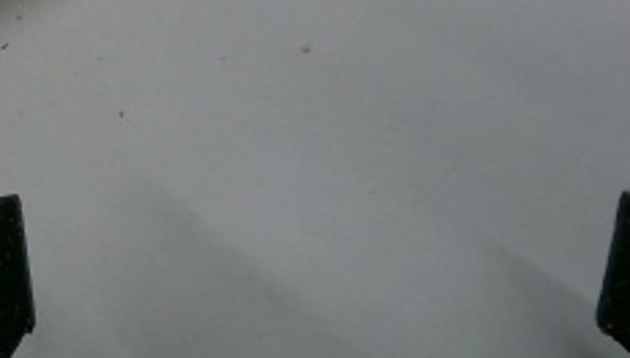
**How far into the scene is the point at (64, 179), counting from the camera? Answer in centimeters. Answer in a sentence.**
The image puts the point at (64, 179) at a depth of 12.7 centimeters.

**Estimate how far from the lens the point at (475, 239) is. Answer in centimeters. Answer in a sentence.**
The z-distance from the camera to the point at (475, 239) is 12.0 centimeters.

**Guess how far the point at (189, 69) is from the lens. Answer in centimeters. Answer in a sentence.**
The camera's distance to the point at (189, 69) comes out to 14.0 centimeters.

**Between the point at (576, 258) and the point at (620, 323), which is at greater depth? Answer in a sentence.**
Of the two, the point at (576, 258) and the point at (620, 323), the farther is the point at (576, 258).

**How much distance separates the camera from the point at (516, 342)? Answer in centimeters. Answer in a sentence.**
In camera coordinates, the point at (516, 342) has a depth of 11.0 centimeters.

**What's the depth of the point at (361, 42) in this frame? Answer in centimeters. Answer in a sentence.**
From the look of it, the point at (361, 42) is 14.3 centimeters from the camera.

**How far off is the point at (475, 239) from the point at (620, 323)? Answer in centimeters. Answer in a sentence.**
The point at (620, 323) and the point at (475, 239) sit about 3.4 centimeters from each other.

